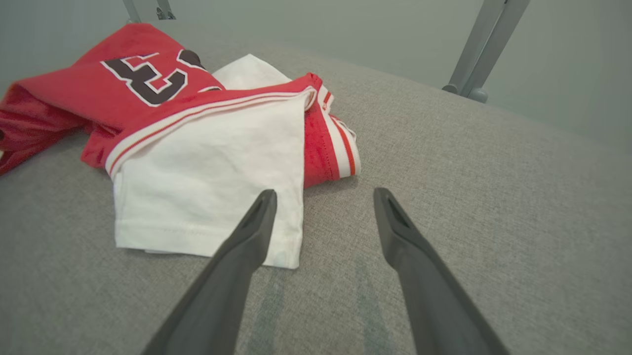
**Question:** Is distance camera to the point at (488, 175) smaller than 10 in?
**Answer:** Yes.

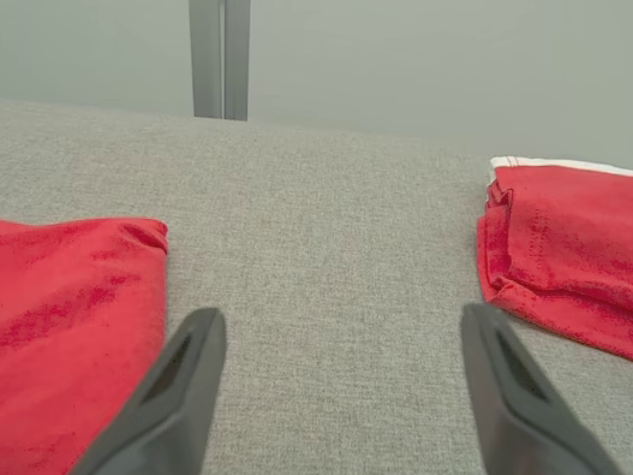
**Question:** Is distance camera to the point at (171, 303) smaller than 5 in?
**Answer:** No.

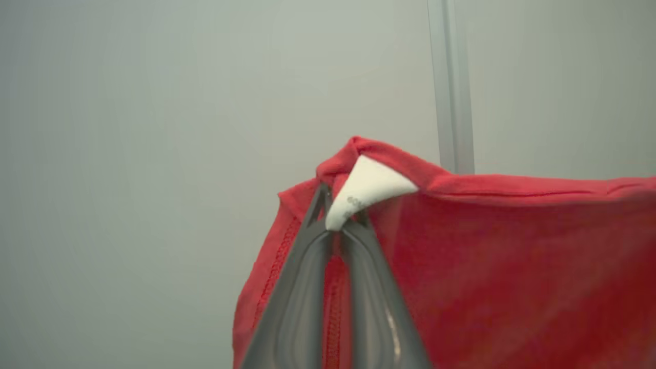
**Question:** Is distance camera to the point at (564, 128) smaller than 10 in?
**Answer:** No.

